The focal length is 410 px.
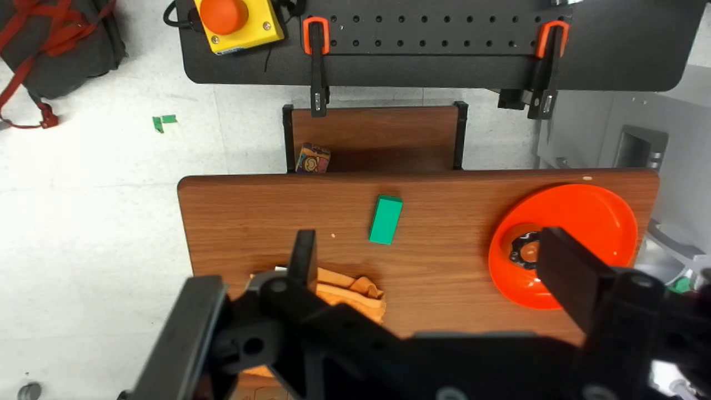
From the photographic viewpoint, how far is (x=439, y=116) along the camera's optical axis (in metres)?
1.144

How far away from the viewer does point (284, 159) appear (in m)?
1.261

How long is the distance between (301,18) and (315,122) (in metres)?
0.692

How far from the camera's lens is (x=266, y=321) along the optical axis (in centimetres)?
10.9

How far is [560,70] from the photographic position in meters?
0.484

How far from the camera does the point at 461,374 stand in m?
0.075

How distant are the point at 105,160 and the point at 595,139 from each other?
4.424 ft

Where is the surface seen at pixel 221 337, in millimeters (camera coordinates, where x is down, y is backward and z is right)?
(34, -102, -34)

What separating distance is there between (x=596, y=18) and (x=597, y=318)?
0.478 meters

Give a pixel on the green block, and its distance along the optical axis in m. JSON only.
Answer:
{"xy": [386, 219], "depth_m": 0.515}

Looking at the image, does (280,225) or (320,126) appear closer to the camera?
(280,225)

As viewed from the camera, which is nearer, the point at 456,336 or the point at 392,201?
the point at 456,336

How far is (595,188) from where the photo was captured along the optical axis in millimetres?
495

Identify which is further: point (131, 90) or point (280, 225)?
point (131, 90)

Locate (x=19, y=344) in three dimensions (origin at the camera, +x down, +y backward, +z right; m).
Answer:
(0.551, -1.569, -1.298)

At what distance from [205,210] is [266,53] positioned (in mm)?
208

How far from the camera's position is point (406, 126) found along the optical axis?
1.151 meters

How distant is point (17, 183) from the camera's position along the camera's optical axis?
128.3 cm
